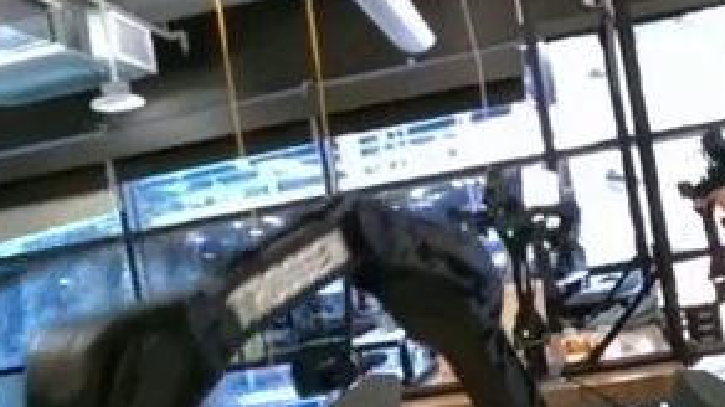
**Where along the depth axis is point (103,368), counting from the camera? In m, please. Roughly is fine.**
0.4 m

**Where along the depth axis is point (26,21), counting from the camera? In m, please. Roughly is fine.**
4.6 m

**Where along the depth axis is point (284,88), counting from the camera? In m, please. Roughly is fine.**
5.0 m

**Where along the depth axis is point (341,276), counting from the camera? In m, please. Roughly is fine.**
0.5 m

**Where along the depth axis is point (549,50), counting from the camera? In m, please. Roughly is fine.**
4.4 m

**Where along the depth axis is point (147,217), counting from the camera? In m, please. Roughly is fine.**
5.2 m

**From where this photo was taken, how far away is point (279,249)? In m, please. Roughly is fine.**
0.4 m

